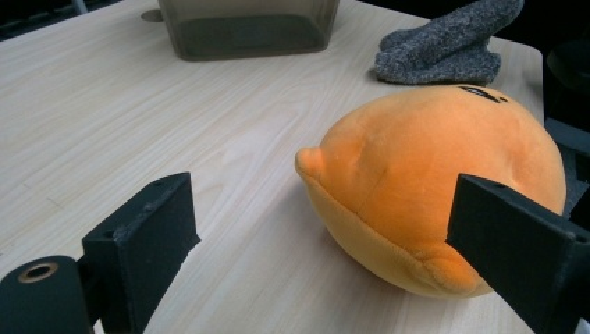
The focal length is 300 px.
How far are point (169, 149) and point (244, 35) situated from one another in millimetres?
171

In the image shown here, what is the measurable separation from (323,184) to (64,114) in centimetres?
27.0

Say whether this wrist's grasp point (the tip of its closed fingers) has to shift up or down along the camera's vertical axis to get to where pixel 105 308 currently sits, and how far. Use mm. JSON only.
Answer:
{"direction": "down", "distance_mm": 21}

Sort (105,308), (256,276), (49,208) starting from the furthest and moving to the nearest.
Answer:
(49,208), (256,276), (105,308)

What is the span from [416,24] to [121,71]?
42.6 cm

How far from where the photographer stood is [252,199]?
0.763 ft

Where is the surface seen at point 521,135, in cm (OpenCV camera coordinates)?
(11.4, -1.6, 15.1)

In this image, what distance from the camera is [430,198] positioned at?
0.436 feet

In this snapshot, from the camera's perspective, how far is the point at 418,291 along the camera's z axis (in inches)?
5.76

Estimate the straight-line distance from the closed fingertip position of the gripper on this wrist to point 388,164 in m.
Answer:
0.047

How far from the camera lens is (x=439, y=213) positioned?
130 millimetres

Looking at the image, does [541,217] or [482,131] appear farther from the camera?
[482,131]

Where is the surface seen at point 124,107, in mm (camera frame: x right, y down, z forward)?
(-168, -59, 296)

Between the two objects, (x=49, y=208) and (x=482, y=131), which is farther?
(x=49, y=208)

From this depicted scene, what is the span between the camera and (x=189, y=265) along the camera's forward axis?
19.5 cm

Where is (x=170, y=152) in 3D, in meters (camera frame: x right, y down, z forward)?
(-0.108, -0.013, 0.260)

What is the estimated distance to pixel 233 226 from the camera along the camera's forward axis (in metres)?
0.216

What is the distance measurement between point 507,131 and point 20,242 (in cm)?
30.0

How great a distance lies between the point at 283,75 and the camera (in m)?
0.351

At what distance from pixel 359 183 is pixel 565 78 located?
31.9cm

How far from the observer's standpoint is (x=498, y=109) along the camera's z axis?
0.520 ft

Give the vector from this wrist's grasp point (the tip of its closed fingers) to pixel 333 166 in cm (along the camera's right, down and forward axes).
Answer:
(1.1, -0.8, 5.1)

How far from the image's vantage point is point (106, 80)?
32.6cm

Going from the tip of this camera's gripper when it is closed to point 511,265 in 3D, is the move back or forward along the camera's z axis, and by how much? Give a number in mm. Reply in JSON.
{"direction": "back", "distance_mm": 39}

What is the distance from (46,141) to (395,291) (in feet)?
1.003

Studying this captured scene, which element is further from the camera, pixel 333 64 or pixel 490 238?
pixel 333 64

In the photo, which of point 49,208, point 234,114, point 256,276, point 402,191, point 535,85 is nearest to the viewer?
point 402,191
